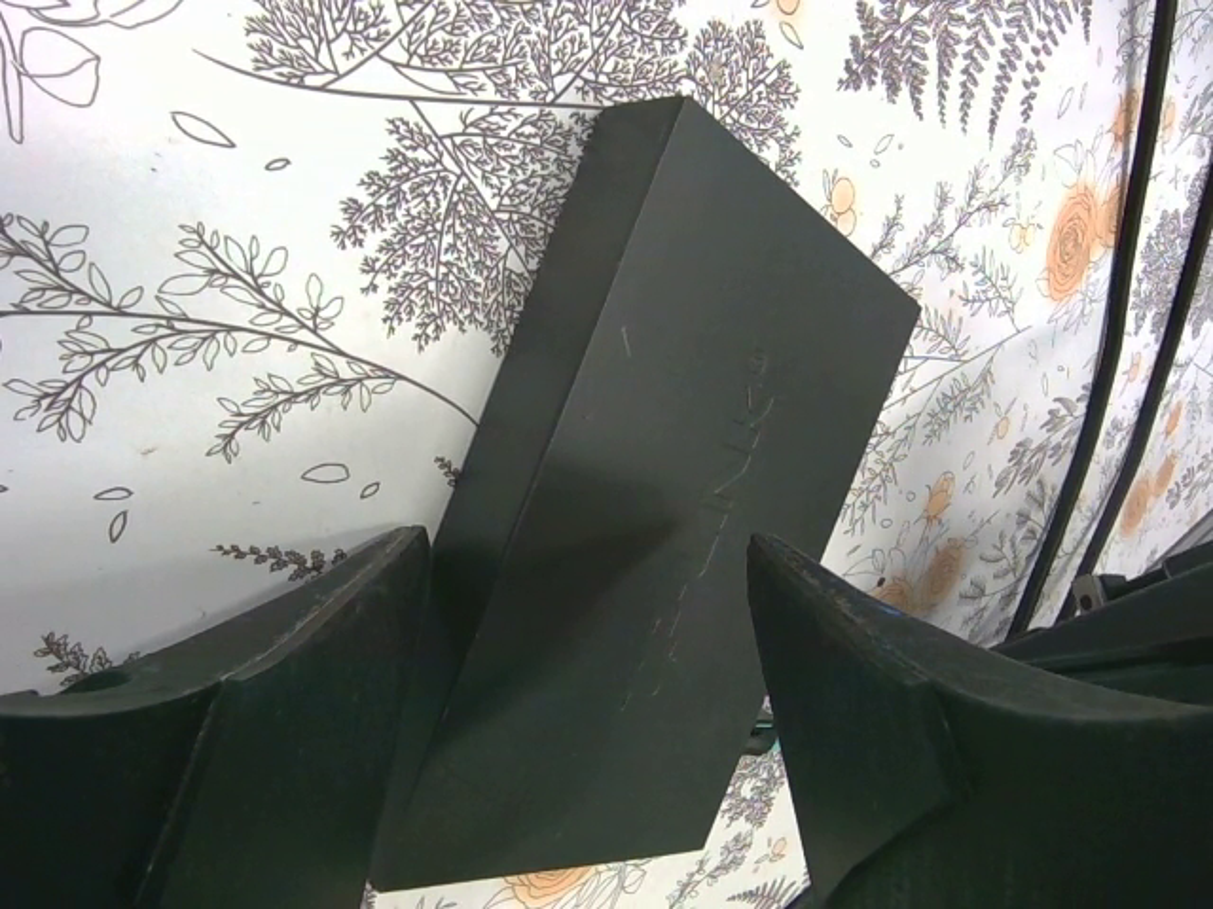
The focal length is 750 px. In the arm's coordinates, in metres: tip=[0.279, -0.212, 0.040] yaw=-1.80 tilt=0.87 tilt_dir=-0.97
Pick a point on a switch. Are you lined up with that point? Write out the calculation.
Switch: pixel (664, 476)
Spot straight below the gripper: (584, 551)
Gap right in the image ≈ 0.017 m
Gap up in the image ≈ 0.013 m
Image right, in the arm's axes = (cos(yaw), sin(yaw)) = (cos(-1.80), sin(-1.80)) = (-0.227, -0.974)
Image up, in the arm's axes = (-sin(yaw), cos(yaw)) = (0.974, -0.227)
Move = gap right × image right + gap up × image up = 0.017 × (-0.227, -0.974) + 0.013 × (0.974, -0.227) = (0.009, -0.020) m
New position = tip + move = (0.279, -0.212) + (0.009, -0.020) = (0.288, -0.232) m
Length of the move = √(0.009² + (-0.020)²) = 0.022 m
Lined up (within 0.02 m)? 0.022 ≥ 0.02, so no
